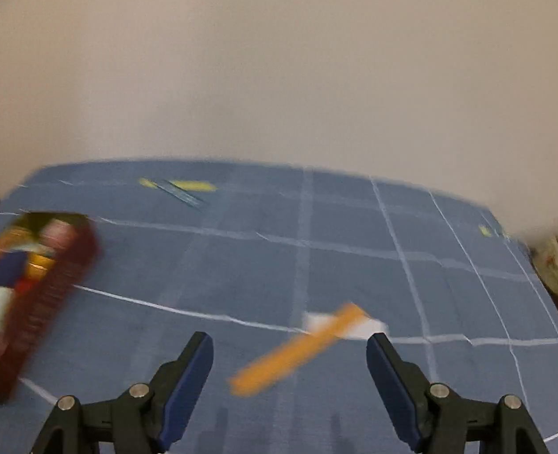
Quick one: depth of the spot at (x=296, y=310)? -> 23.8 centimetres.
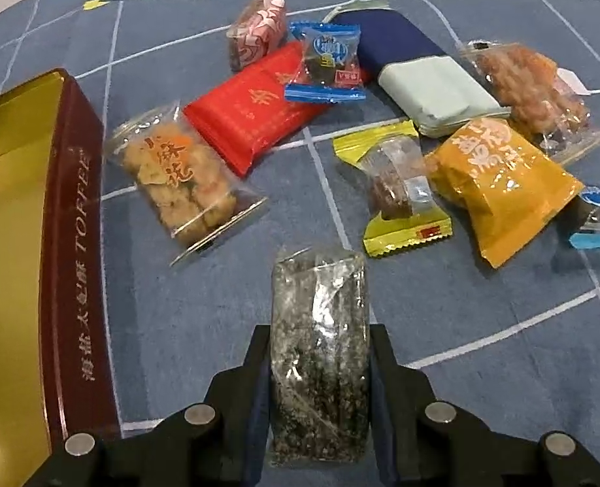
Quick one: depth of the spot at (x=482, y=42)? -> 22.3 centimetres.
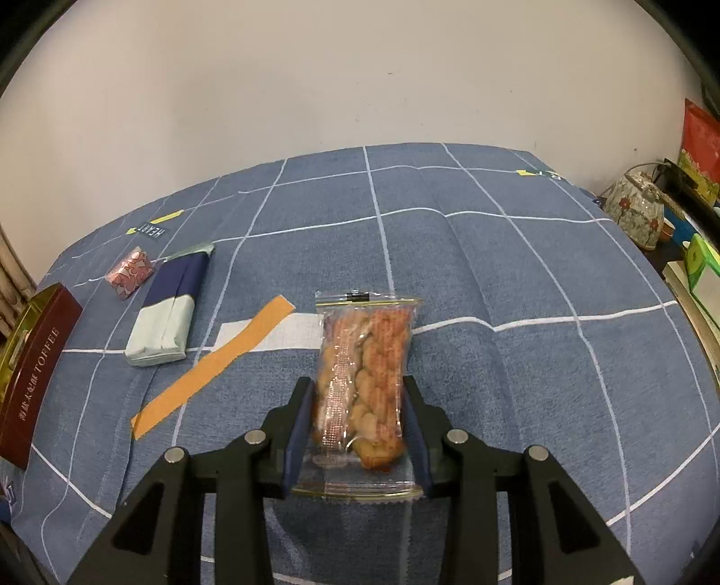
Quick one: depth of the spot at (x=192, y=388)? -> 13.9 centimetres.
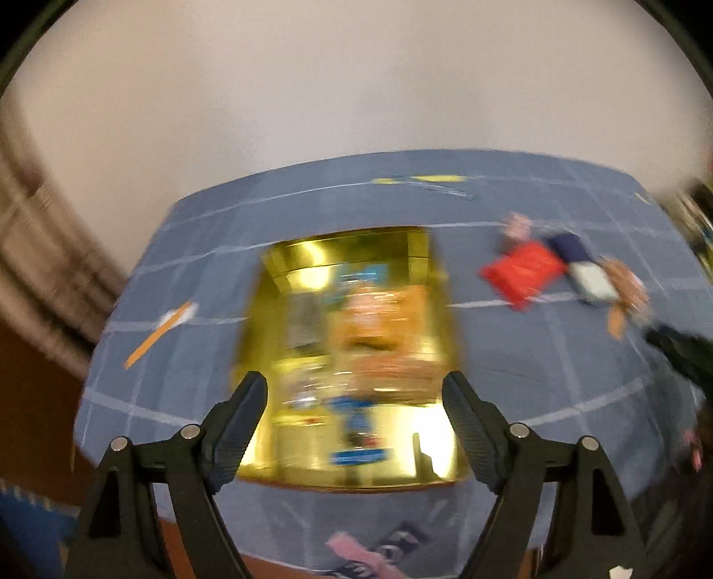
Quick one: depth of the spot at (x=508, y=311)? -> 24.8 centimetres.
